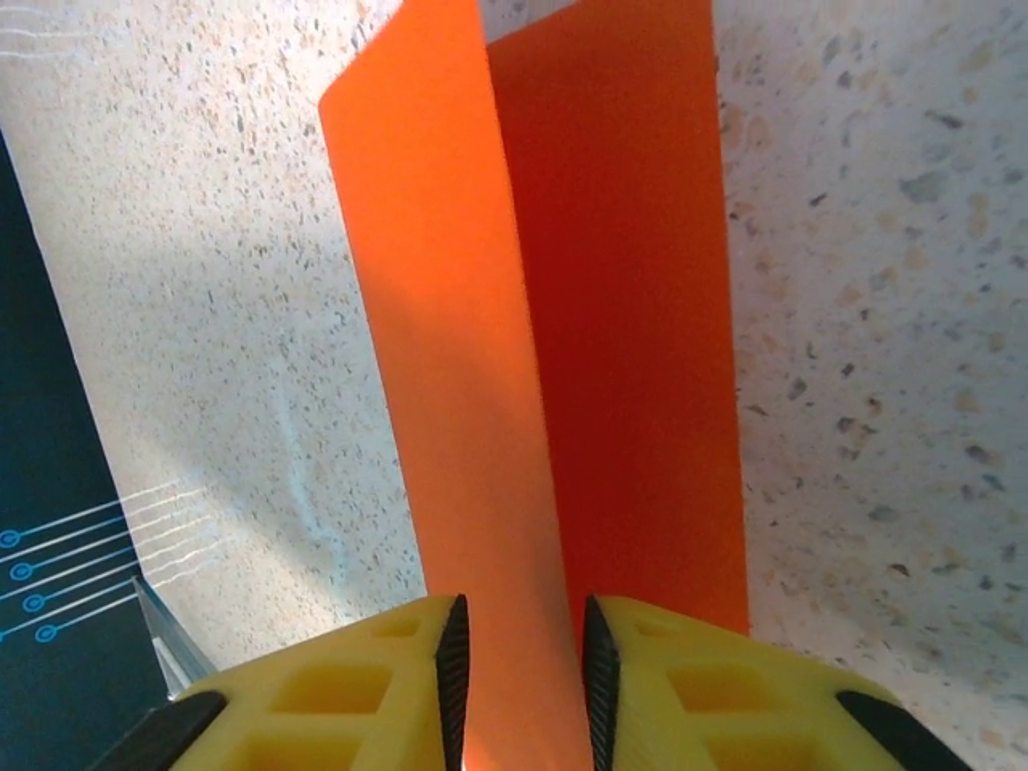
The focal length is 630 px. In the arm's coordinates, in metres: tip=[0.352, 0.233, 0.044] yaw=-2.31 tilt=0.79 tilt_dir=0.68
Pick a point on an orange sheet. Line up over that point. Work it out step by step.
Orange sheet: pixel (615, 172)
Where the gripper would land: (626, 554)
Error right in the picture: about -0.008 m
Error up in the picture: about 0.063 m
Picture right, in the arm's axes = (cos(yaw), sin(yaw)) = (cos(-2.31), sin(-2.31)) = (-0.674, -0.739)
Picture up, in the arm's axes = (-sin(yaw), cos(yaw)) = (0.739, -0.674)
Move = error right * picture right + error up * picture up = -0.008 * (-0.674, -0.739) + 0.063 * (0.739, -0.674) = (0.052, -0.037) m
Target = tip + move = (0.352, 0.233) + (0.052, -0.037) = (0.404, 0.196) m
Length of the move = sqrt(0.052^2 + (-0.037)^2) = 0.064 m
Already lined up (within 0.02 m)? 0.064 >= 0.02, so no
